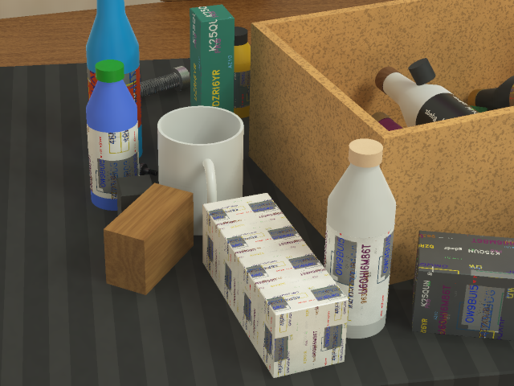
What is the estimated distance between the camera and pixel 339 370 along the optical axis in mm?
1078

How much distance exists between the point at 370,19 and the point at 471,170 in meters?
0.295

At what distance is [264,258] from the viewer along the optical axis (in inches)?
43.50

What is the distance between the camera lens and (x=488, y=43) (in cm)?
148.1

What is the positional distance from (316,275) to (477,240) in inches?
6.70

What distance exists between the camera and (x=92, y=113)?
4.123 ft

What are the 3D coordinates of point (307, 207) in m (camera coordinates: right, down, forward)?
(0.055, 0.015, 1.292)

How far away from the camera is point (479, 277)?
1090 mm

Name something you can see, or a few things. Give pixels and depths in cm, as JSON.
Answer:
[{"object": "bolt", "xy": [167, 82], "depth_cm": 154.8}, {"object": "box", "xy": [274, 285], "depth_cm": 106.8}]

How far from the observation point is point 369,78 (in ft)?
4.689

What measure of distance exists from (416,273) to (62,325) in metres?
0.340

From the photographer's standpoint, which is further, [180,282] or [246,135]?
[246,135]

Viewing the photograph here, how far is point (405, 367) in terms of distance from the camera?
1083 mm

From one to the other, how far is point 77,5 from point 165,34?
383mm

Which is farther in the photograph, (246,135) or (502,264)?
(246,135)

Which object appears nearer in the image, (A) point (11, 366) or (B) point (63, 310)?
(A) point (11, 366)

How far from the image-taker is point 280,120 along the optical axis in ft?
4.311

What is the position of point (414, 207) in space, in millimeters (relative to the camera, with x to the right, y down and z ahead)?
(153, 14, 1160)
